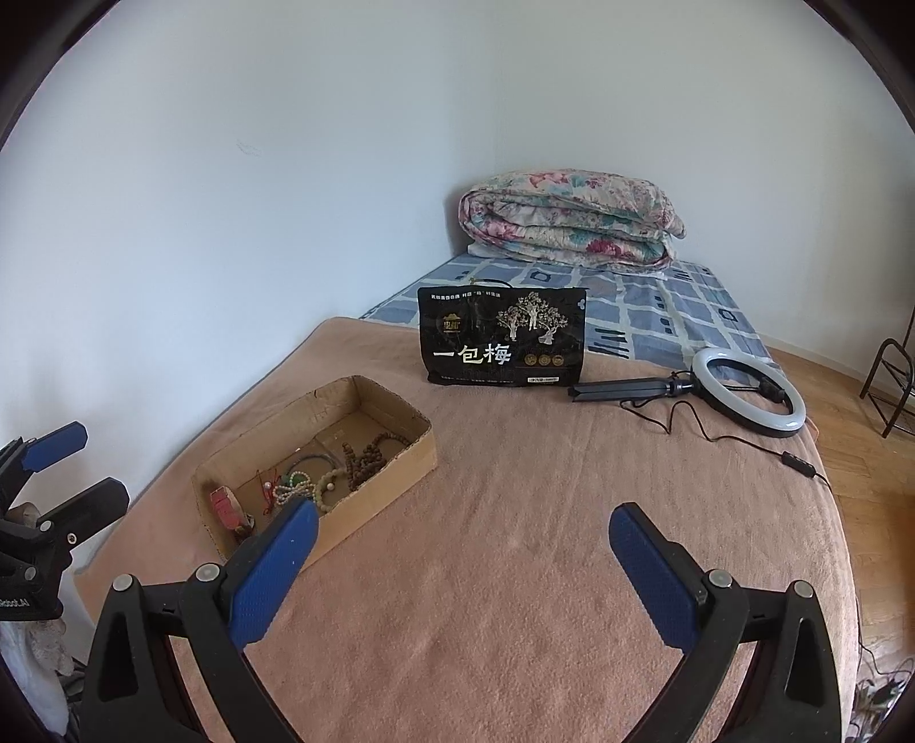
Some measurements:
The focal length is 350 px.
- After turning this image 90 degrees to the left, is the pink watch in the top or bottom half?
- Bottom.
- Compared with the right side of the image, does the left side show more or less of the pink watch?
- More.
